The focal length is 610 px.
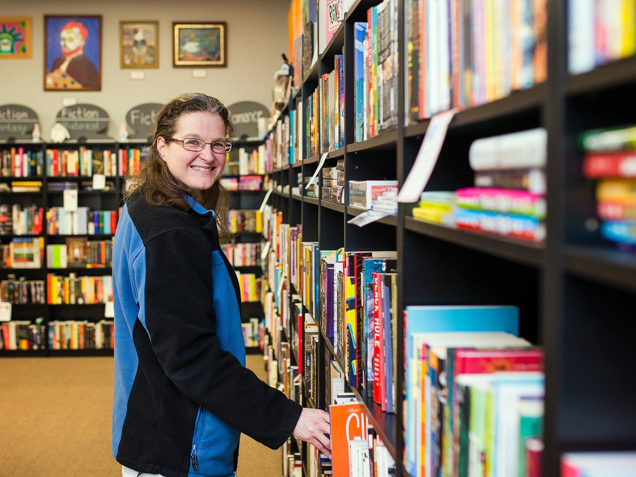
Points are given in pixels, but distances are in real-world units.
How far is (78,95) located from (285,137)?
4216mm

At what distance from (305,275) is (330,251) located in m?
0.40

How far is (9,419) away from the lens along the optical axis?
451cm

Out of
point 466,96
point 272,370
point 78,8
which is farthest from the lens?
point 78,8

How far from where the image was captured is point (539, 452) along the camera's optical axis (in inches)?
22.0

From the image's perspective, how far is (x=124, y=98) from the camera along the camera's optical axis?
6.83m

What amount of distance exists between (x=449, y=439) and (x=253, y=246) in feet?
19.1

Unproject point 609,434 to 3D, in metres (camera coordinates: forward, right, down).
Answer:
(0.51, 0.25, 0.17)

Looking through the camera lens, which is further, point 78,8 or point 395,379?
point 78,8

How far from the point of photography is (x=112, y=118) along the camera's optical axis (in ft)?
22.4

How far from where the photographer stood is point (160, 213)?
1.54 meters

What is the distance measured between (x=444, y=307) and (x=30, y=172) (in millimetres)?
6394

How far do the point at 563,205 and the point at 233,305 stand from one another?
1.26 meters

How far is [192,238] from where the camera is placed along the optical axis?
151 cm

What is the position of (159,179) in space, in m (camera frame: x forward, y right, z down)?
(1.69, -0.44, -0.16)

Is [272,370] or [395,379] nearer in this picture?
[395,379]

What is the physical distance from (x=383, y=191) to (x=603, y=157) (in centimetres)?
82

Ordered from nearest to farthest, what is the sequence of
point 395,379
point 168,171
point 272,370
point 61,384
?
point 395,379
point 168,171
point 272,370
point 61,384

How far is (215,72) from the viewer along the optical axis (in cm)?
687

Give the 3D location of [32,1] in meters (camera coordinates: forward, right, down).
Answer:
(6.73, -3.13, -2.60)

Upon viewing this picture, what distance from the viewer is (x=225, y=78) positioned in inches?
271

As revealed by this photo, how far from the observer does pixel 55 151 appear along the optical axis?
640 centimetres

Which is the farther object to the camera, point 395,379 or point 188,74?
point 188,74
